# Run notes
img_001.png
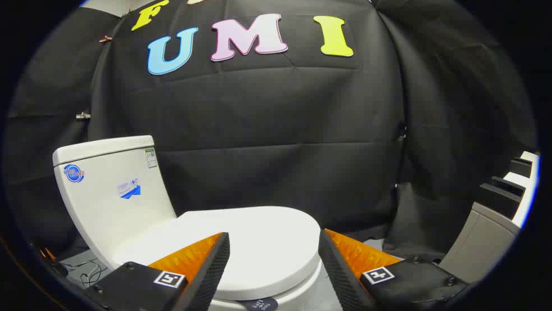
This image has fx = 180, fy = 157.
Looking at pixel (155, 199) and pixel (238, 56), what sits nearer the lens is pixel (155, 199).
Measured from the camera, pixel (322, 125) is 77.3 cm away.
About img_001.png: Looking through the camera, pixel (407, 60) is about 60.9 cm away.
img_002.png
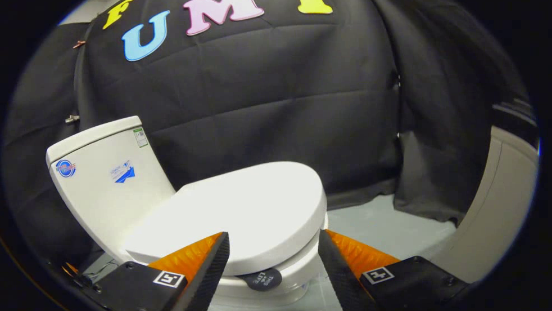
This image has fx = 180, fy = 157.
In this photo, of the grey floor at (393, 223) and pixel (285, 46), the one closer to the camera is pixel (285, 46).
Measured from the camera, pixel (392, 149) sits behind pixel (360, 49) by 21.5 cm.
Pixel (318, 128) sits 78.6 cm from the camera.
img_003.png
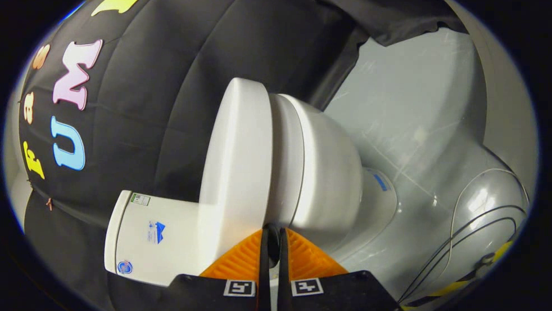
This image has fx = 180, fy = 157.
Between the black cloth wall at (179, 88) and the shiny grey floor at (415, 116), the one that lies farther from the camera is the black cloth wall.
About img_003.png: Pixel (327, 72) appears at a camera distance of 83.4 cm.
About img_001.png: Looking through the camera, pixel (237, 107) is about 75.9 cm away.
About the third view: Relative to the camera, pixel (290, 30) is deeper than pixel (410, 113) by 9.3 cm.
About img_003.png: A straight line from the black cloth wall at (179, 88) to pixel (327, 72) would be 71.9 cm long.
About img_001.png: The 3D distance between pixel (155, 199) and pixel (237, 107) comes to 54.2 cm.
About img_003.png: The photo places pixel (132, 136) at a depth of 60.1 cm.
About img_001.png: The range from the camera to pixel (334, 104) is 75.5 cm.
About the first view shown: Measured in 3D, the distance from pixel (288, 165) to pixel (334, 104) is 38.2 cm.
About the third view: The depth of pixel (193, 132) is 71.9 cm.
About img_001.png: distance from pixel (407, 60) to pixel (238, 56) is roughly 87.2 cm
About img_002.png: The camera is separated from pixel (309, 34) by 60.8 cm.
